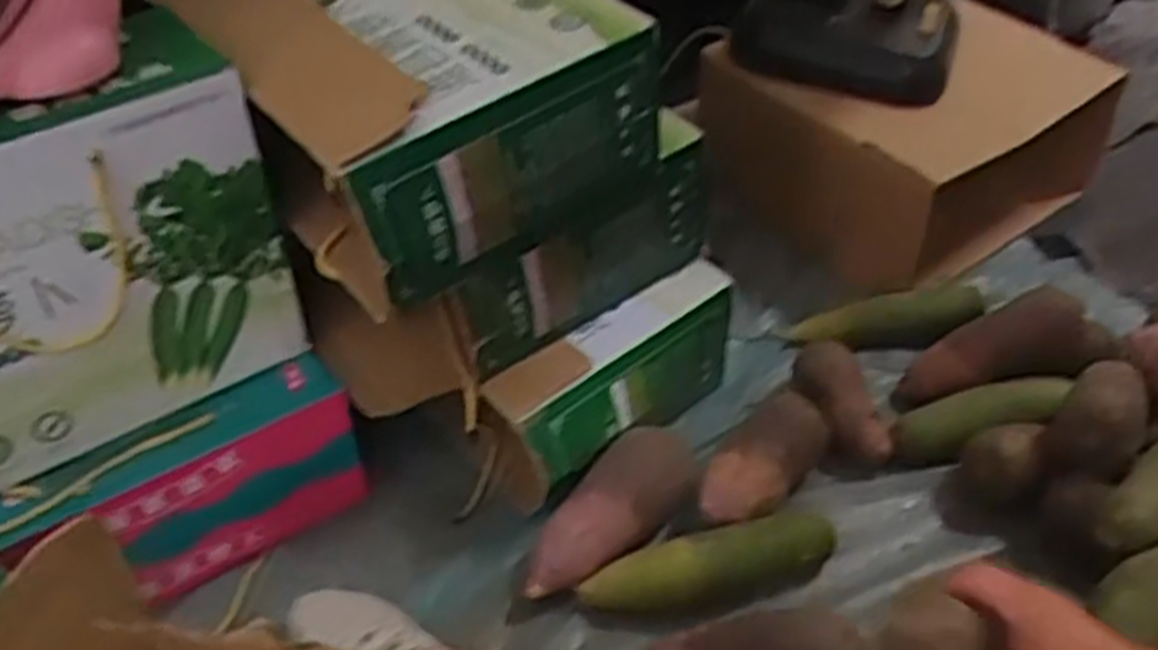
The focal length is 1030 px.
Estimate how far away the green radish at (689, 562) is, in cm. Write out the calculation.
Opposite edges: (577, 598), (835, 535)
True span ≈ 21.5 cm
Apparent span = √((835 − 577)² + (598 − 535)²) = 266 px
Distance = focal length × true span / apparent span = 1030 × 21.5 / 266 = 83.3 cm
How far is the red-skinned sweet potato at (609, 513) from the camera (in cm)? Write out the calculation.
Opposite edges: (679, 434), (531, 599)
True span ≈ 18.9 cm
Apparent span = √((679 − 531)² + (599 − 434)²) = 222 px
Distance = focal length × true span / apparent span = 1030 × 18.9 / 222 = 87.7 cm
